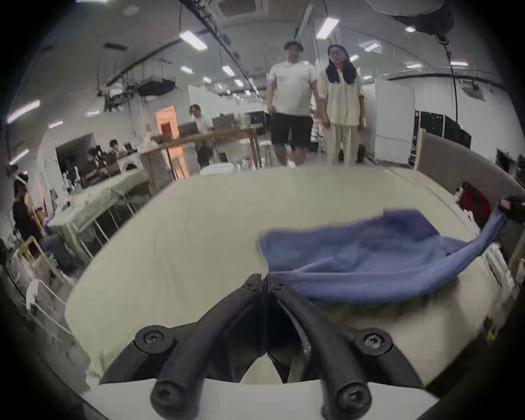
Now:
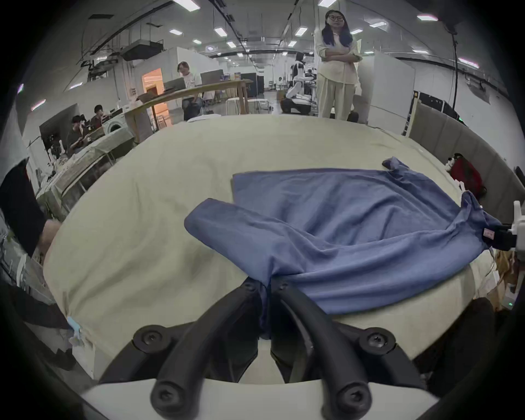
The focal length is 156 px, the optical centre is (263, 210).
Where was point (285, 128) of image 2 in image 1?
[297, 190]
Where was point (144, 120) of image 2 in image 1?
[159, 161]
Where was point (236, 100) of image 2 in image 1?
[247, 143]
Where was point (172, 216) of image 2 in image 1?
[202, 302]
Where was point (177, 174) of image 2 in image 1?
[199, 252]
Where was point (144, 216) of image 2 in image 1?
[175, 297]
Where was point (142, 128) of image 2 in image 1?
[158, 169]
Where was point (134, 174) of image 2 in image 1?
[155, 241]
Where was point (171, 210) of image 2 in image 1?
[200, 297]
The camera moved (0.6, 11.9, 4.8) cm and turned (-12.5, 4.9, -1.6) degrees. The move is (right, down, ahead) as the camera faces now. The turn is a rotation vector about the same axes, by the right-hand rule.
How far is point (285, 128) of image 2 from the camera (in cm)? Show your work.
Match in image 1: (297, 190)
Lens distortion: too large to triangulate
Estimated depth: about 61.1 cm
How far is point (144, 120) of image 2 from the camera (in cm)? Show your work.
Match in image 1: (159, 161)
Lens distortion: too large to triangulate
Estimated depth: about 169.4 cm
